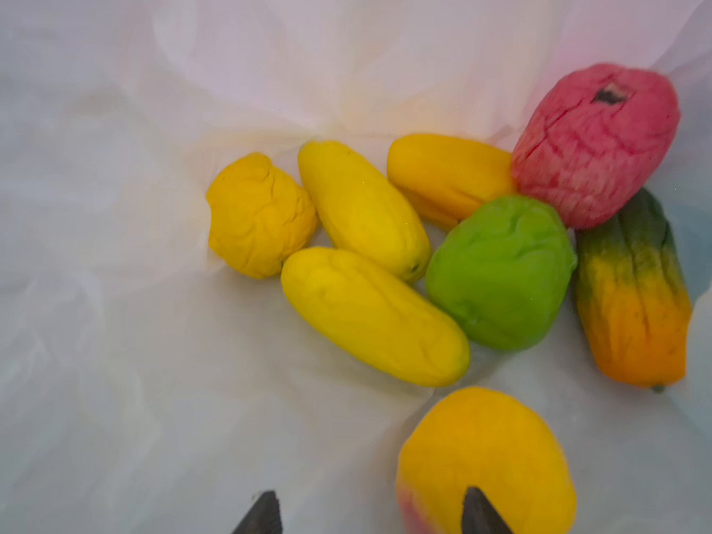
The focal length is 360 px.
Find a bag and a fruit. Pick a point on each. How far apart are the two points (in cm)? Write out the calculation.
Bag: at (94, 386), depth ≈ 22.4 cm
Fruit: at (367, 215), depth ≈ 21.5 cm
Offset across the image ≈ 19.7 cm
Depth offset = 22.4 − 21.5 = 0.9 cm
Distance = √(offset across the image² + depth offset²) = √(19.7² + 0.9²) = 19.7 cm
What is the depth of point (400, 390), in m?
0.208
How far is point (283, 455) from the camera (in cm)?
19.2
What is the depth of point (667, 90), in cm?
17.3
